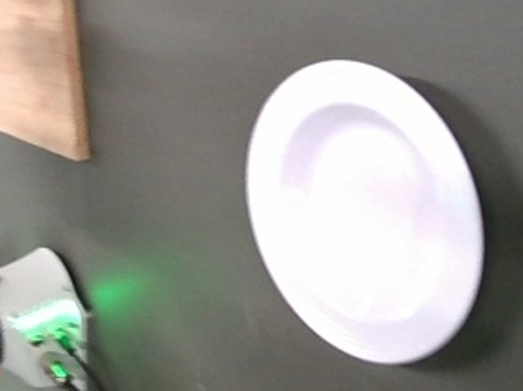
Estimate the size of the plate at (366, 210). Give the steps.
True size ≈ 21.5 cm
Edge pixels: (304, 69), (427, 357)
Apparent size = sqrt((427 - 304)^2 + (357 - 69)^2) = 313 px
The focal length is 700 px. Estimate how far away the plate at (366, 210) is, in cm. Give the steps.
Distance = focal length * true size / apparent size = 700 * 21.5 / 313 = 48.1 cm
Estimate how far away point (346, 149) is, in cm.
51.2
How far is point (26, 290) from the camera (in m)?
0.94
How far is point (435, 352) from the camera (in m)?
0.50
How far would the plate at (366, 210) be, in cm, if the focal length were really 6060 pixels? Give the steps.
Distance = focal length * true size / apparent size = 6060 * 21.5 / 313 = 416.3 cm
